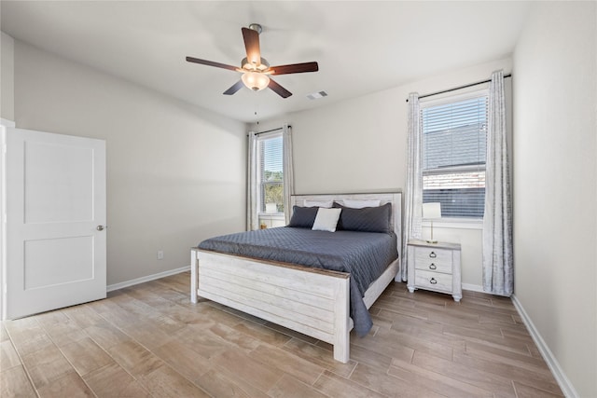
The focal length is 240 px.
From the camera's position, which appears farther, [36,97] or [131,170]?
[131,170]

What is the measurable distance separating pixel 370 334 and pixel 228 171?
3.89 meters

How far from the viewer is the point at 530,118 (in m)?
2.20

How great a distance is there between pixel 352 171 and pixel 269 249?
2336 mm

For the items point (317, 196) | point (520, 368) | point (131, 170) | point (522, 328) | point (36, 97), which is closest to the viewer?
point (520, 368)

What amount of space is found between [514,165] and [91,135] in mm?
5119

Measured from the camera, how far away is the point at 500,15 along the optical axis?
88.0 inches

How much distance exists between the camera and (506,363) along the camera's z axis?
170 cm

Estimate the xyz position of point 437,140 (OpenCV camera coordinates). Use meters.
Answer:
(1.94, -0.82, 3.38)

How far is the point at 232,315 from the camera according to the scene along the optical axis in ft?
8.06

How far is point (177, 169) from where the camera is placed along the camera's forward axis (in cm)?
400

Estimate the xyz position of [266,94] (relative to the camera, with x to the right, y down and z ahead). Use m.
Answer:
(-0.52, -1.68, 3.89)

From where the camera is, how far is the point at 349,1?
2.07 meters

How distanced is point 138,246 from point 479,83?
510 centimetres

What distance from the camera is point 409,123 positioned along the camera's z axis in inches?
135

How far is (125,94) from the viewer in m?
3.39

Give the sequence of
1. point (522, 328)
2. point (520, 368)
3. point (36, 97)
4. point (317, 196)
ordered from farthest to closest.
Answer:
point (317, 196), point (36, 97), point (522, 328), point (520, 368)

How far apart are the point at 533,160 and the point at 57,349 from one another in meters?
4.25

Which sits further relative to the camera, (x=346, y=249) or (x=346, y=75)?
(x=346, y=75)

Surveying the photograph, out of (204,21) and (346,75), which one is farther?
(346,75)

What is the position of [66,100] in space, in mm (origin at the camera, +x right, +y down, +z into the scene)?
(-2767, -1180, 2883)

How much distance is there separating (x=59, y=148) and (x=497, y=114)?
5034mm

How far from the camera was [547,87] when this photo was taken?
1.83 m
